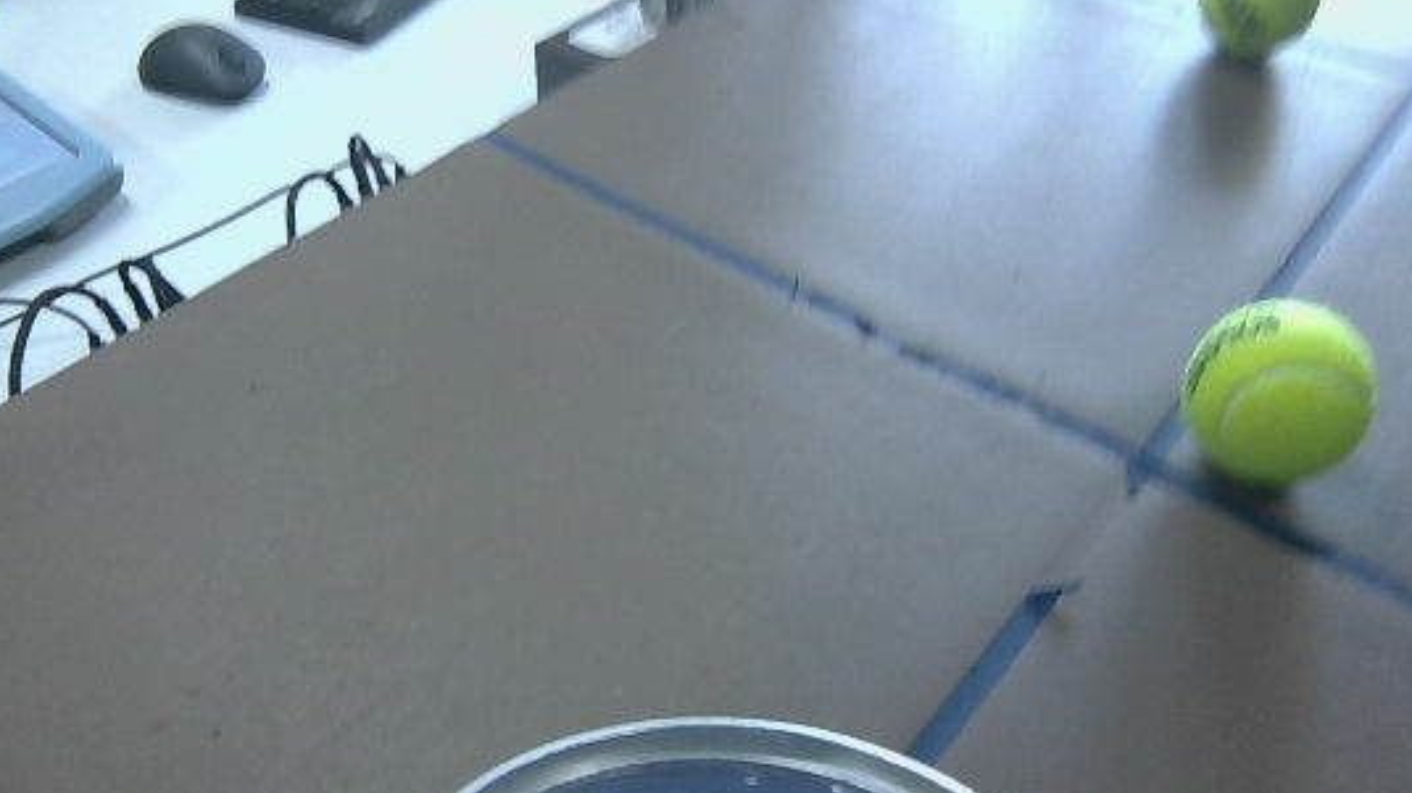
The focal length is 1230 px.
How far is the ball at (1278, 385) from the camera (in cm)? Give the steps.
Actual size ≈ 6.9 cm
Edges: (1236, 309), (1325, 467)
Apparent size = sqrt((1325 - 1236)^2 + (467 - 309)^2) = 181 px
Distance = focal length * actual size / apparent size = 1230 * 6.9 / 181 = 46.9 cm
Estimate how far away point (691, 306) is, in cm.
58.9
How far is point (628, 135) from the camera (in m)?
0.710
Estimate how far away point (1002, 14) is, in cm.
81.4
